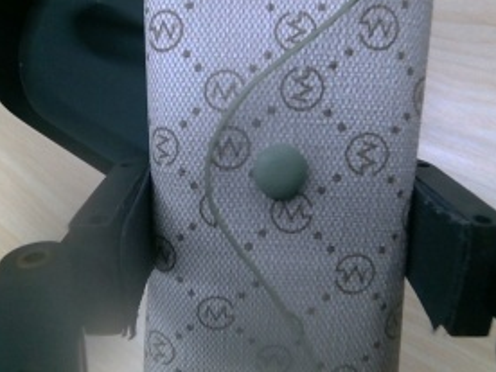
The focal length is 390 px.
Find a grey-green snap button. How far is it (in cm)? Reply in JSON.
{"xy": [281, 169], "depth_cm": 7.2}
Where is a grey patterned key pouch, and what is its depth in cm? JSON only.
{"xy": [286, 53], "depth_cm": 7.0}
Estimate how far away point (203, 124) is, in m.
0.073
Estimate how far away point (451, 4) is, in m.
0.189
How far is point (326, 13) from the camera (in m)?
0.068
